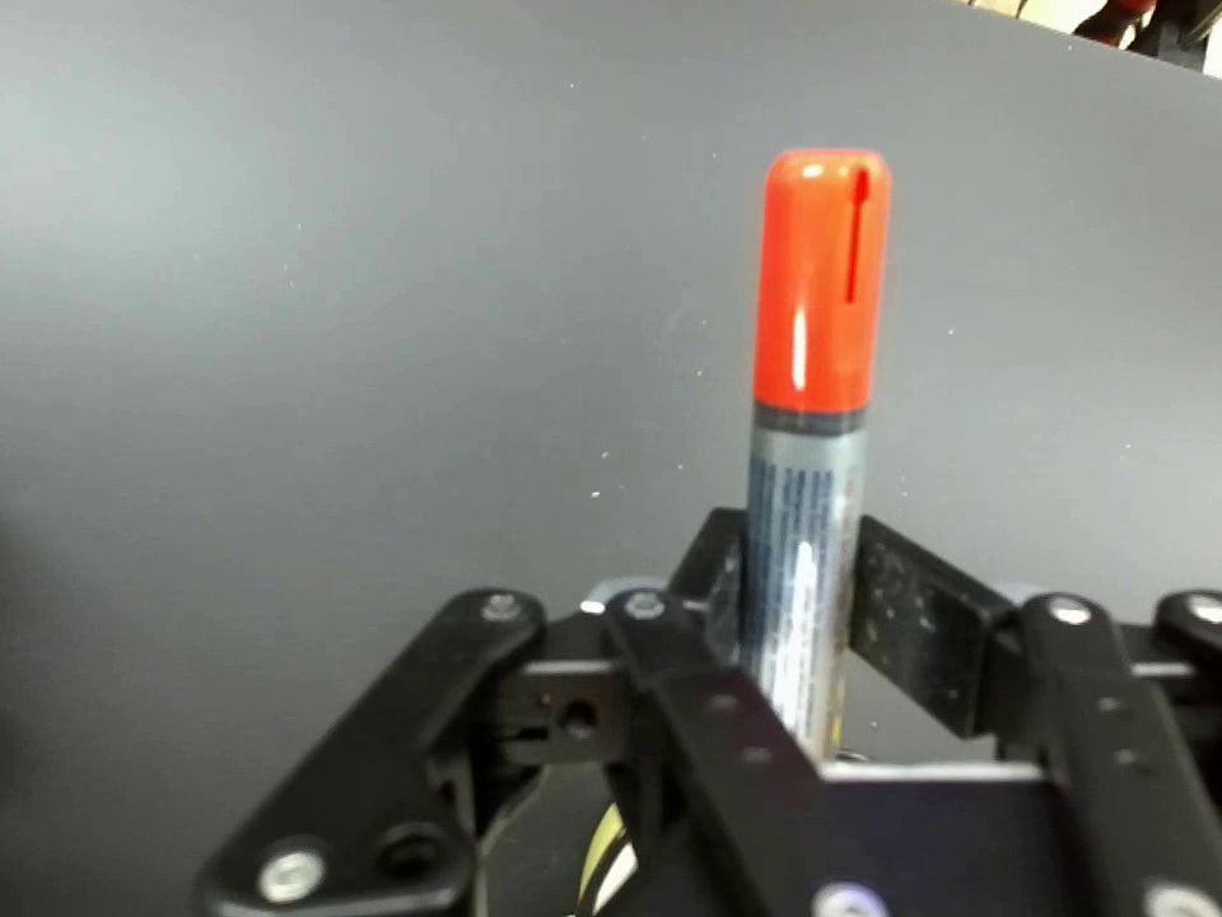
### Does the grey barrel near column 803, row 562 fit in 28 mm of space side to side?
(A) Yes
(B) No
(A)

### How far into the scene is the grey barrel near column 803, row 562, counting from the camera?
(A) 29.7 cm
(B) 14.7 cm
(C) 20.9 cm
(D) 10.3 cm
(B)

